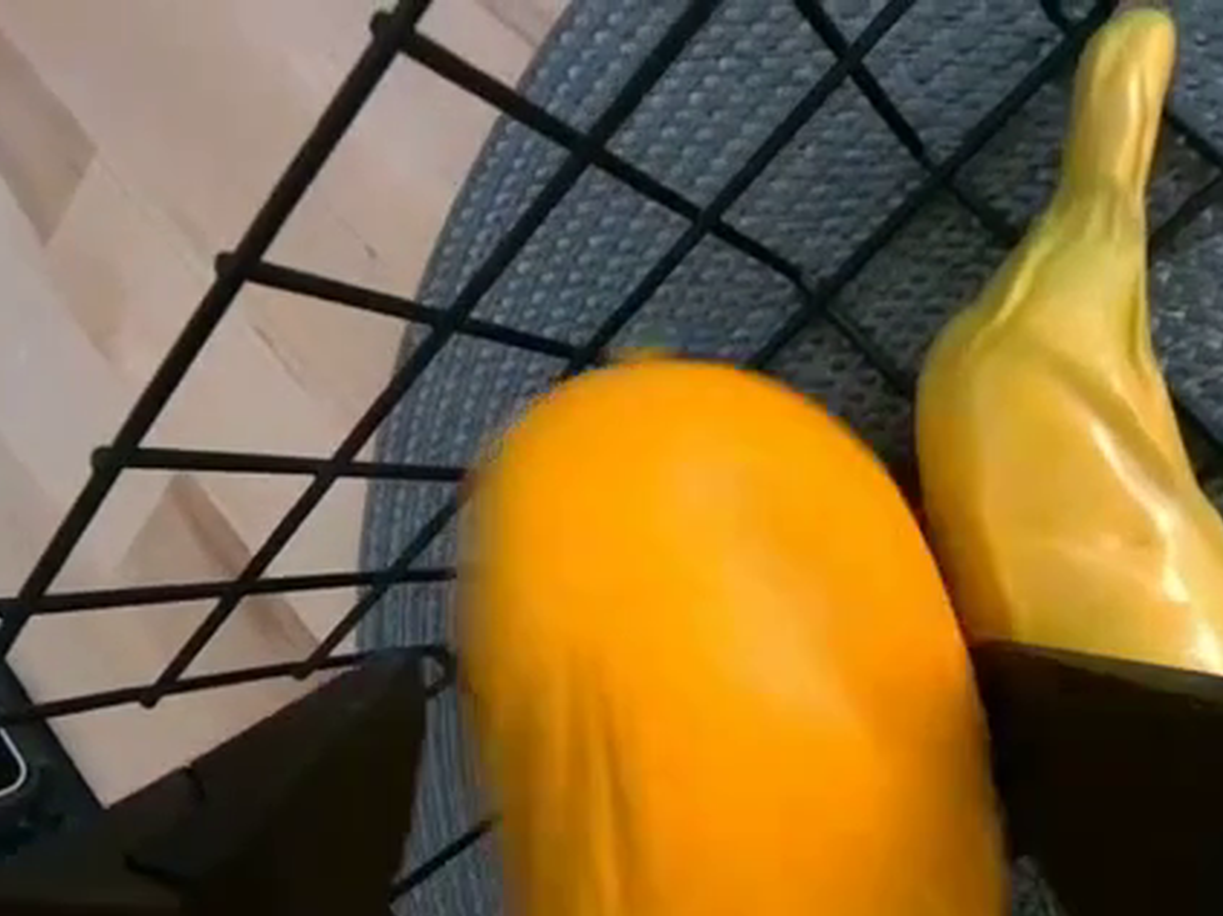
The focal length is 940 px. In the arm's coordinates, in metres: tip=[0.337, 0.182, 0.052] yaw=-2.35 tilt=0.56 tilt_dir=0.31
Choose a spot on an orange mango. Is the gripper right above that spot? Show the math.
Orange mango: at (683, 550)
Spot straight below the gripper: (704, 677)
Offset right in the image ≈ 0.005 m (as if seen from straight overhead; perspective puts the point's pixel left of the landing spot)
Offset up in the image ≈ 0.018 m
Image right, in the arm's axes = (cos(yaw), sin(yaw)) = (cos(-2.35), sin(-2.35)) = (-0.703, -0.711)
Image up, in the arm's axes = (-sin(yaw), cos(yaw)) = (0.711, -0.703)
Move = offset right * image right + offset up * image up = 0.005 * (-0.703, -0.711) + 0.018 * (0.711, -0.703) = (0.009, -0.016) m
Goal = tip + move = (0.337, 0.182) + (0.009, -0.016) = (0.346, 0.166) m
Distance to move = sqrt(0.009^2 + (-0.016)^2) = 0.018 m
Lined up (within 0.02 m)? 0.018 < 0.02, so yes
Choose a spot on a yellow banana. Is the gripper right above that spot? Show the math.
Yellow banana: at (1103, 463)
Spot straight below the gripper: (704, 677)
Offset right in the image ≈ 0.040 m
Offset up in the image ≈ 0.025 m
Image right, in the arm's axes = (cos(yaw), sin(yaw)) = (cos(-2.35), sin(-2.35)) = (-0.703, -0.711)
Image up, in the arm's axes = (-sin(yaw), cos(yaw)) = (0.711, -0.703)
Move = offset right * image right + offset up * image up = 0.040 * (-0.703, -0.711) + 0.025 * (0.711, -0.703) = (-0.010, -0.046) m
Goal = tip + move = (0.337, 0.182) + (-0.010, -0.046) = (0.327, 0.136) m
Distance to move = sqrt((-0.010)^2 + (-0.046)^2) = 0.047 m
Lined up (within 0.02 m)? 0.047 >= 0.02, so no
